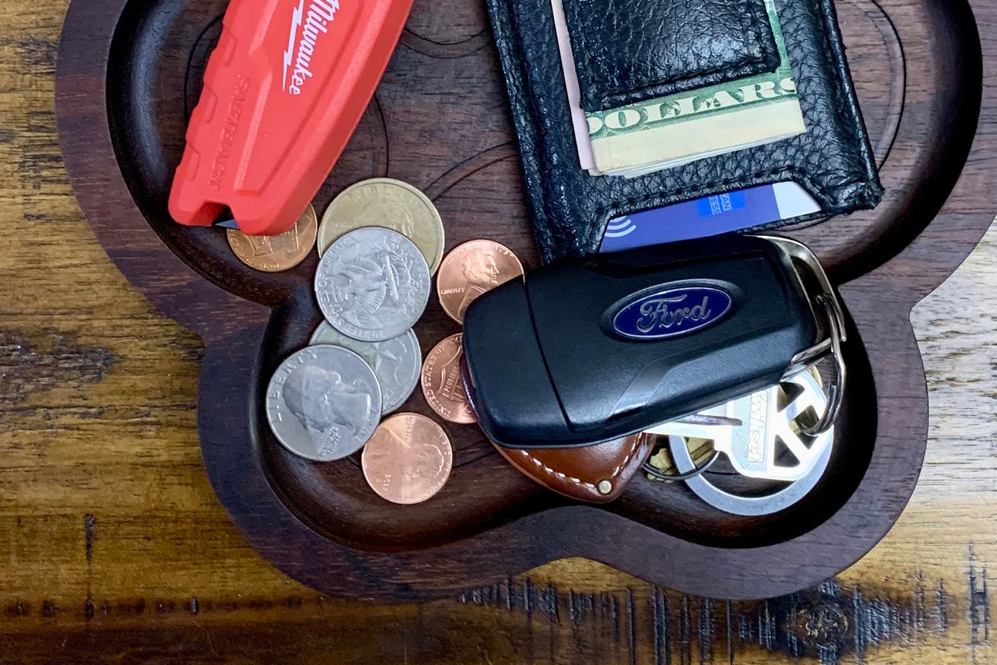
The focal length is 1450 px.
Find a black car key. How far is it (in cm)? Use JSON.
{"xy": [633, 340], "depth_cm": 29.5}
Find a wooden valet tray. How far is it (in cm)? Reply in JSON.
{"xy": [466, 137], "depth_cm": 32.1}
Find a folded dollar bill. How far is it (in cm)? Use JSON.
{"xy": [688, 108], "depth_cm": 30.5}
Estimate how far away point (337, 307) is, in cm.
31.5
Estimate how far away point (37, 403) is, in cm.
32.8
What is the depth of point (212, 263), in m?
0.318
